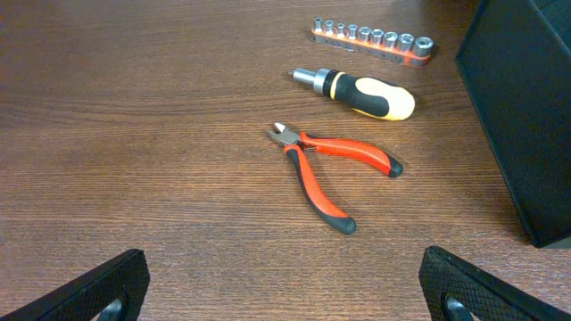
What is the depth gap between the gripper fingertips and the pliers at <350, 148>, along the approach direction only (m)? 0.134 m.
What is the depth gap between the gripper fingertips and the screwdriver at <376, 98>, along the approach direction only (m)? 0.154 m.
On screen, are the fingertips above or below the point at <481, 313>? Above.
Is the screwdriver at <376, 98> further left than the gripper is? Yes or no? No.
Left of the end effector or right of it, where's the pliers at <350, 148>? Right.
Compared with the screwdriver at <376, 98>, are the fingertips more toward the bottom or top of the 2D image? Bottom.
